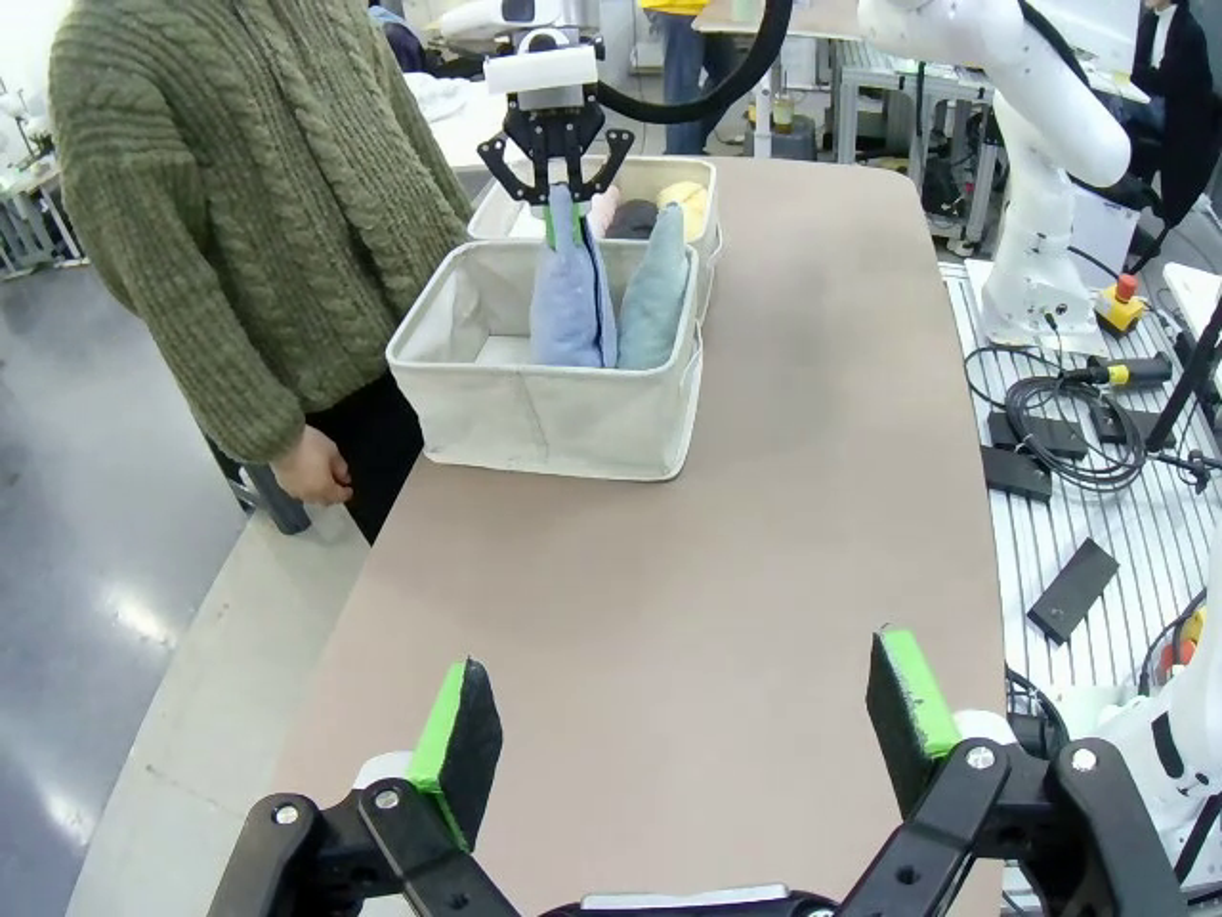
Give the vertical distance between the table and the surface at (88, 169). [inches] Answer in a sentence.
The surface at (88, 169) is 16.1 in above the table.
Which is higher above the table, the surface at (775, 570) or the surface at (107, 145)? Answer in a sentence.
The one that's higher is the surface at (107, 145).
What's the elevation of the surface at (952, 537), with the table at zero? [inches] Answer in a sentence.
Measured up from the table, the surface at (952, 537) is at 0.0 in.
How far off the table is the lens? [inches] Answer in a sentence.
The lens's height over the table is 20.7 in.
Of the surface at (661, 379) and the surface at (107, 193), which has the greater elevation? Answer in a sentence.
Of the surface at (661, 379) and the surface at (107, 193), the surface at (107, 193) is higher.
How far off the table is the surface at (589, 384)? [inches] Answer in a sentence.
Measured up from the table, the surface at (589, 384) is at 5.0 in.
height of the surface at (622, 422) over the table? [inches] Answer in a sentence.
Relative to the table, the height of the surface at (622, 422) is 3.2 in.
